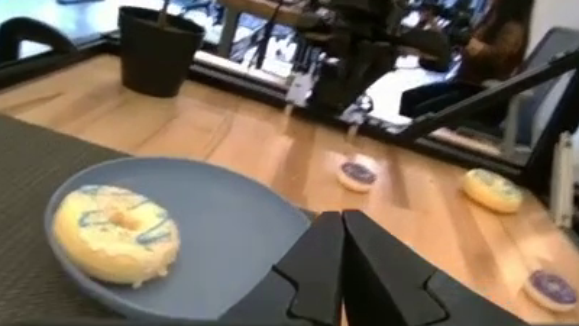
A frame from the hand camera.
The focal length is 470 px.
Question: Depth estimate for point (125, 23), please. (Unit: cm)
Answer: Close to 61.4 centimetres.

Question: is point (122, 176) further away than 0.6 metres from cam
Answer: no

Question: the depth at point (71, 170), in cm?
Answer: Depth: 42.3 centimetres.

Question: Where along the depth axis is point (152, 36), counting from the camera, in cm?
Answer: The camera is 60.8 centimetres from point (152, 36).

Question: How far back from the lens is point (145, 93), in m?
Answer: I'd say 0.642 metres.

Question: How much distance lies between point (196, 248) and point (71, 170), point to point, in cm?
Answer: ~14.7 centimetres

